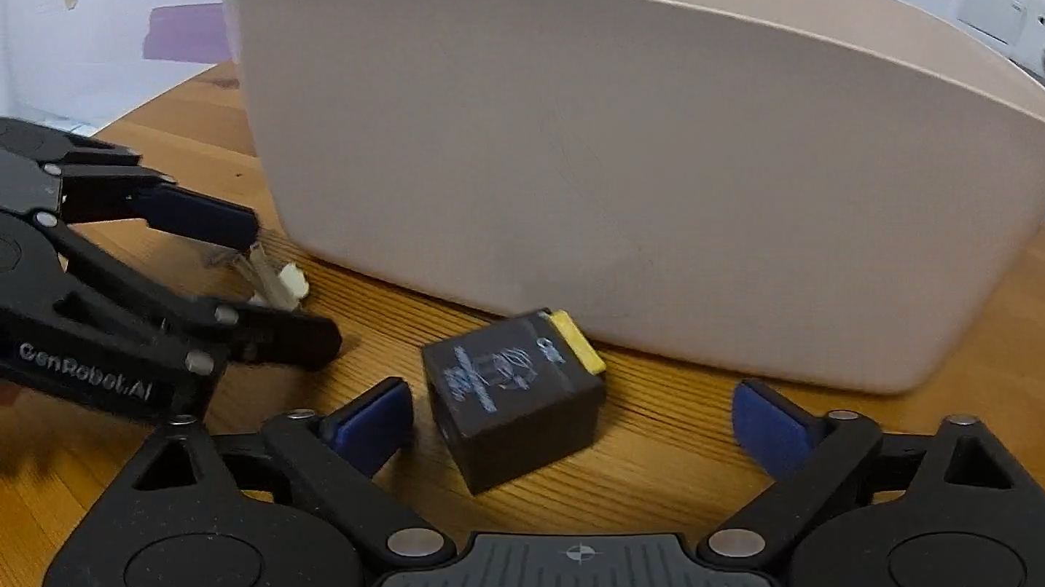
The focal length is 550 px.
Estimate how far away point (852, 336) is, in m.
0.156
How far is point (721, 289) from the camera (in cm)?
15.4
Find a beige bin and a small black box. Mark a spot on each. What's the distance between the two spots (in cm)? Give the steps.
Beige bin: at (742, 163), depth: about 12.5 cm
Small black box: at (516, 389), depth: about 13.5 cm
Difference across the image: about 7.9 cm
Depth difference = 13.5 - 12.5 = 1.0 cm
Distance = sqrt(difference across the image^2 + depth difference^2) = sqrt(7.9^2 + 1.0^2) = 8.0 cm
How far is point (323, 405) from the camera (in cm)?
15.9
